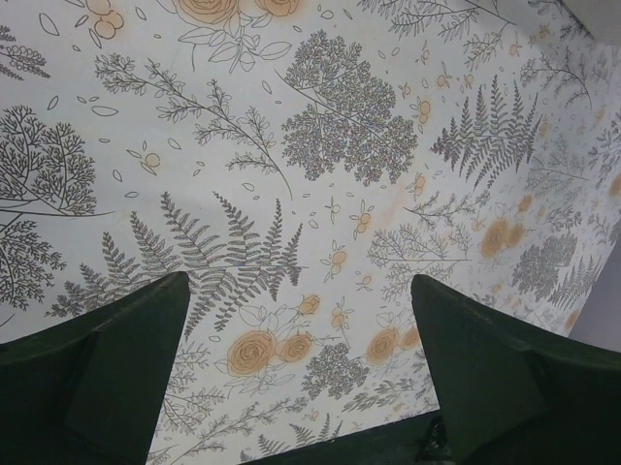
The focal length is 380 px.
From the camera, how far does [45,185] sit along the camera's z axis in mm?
179

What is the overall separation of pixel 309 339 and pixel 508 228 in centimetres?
26.4

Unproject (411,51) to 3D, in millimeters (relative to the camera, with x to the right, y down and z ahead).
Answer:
(76, -129, 264)

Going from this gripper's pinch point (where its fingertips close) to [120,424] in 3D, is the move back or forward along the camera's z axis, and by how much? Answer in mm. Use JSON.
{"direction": "back", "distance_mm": 54}

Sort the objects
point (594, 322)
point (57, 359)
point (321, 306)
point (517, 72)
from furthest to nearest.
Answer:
point (594, 322) > point (517, 72) > point (321, 306) > point (57, 359)

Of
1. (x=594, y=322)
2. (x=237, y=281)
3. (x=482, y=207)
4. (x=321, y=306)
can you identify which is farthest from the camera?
(x=594, y=322)

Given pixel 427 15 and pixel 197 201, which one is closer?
pixel 197 201

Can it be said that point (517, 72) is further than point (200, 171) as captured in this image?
Yes

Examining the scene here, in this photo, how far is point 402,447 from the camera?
1.559 feet

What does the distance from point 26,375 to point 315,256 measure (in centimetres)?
22.9

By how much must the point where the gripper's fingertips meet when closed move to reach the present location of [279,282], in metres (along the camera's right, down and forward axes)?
(-0.015, 0.015, 0.126)

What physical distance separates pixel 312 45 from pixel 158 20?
8.8 cm

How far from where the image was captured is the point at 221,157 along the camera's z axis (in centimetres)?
22.0

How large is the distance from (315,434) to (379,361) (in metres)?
0.09

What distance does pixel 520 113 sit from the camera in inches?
14.00

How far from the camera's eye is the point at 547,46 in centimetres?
34.1

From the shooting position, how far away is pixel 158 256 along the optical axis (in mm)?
221

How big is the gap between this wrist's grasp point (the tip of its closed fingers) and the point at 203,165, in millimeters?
104

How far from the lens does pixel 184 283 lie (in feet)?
0.49

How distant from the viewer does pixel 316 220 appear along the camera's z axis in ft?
0.90

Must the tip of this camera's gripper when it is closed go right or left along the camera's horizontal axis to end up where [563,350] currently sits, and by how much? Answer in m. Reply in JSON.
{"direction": "right", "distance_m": 0.053}

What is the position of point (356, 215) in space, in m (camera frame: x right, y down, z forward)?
(0.041, -0.016, 0.292)

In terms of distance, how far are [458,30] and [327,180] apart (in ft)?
0.49

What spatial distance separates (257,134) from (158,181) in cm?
6.3

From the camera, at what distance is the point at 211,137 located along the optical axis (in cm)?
21.2

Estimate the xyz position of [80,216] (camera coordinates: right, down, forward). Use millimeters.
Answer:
(-113, -10, 192)

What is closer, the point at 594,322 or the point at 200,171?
the point at 200,171
